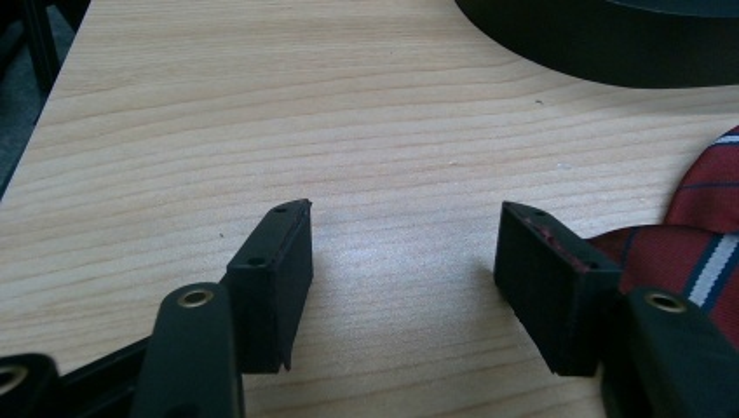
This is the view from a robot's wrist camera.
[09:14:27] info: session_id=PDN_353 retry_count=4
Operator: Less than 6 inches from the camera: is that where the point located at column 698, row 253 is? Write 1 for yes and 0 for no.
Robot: 1
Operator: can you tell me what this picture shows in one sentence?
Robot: two black gripper fingers are open over a light wood-grain table, with some dark red striped fabric on the right and a black rounded object at the top right.
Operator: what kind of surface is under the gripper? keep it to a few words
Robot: a light wood-grain tabletop
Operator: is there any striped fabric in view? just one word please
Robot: yes
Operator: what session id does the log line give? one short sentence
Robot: the session id is PDN_353.
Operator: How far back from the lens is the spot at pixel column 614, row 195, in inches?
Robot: 4.8 inches
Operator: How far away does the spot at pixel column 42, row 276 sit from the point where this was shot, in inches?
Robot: 4.2 inches
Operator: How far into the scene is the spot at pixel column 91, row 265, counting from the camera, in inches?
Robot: 4.3 inches
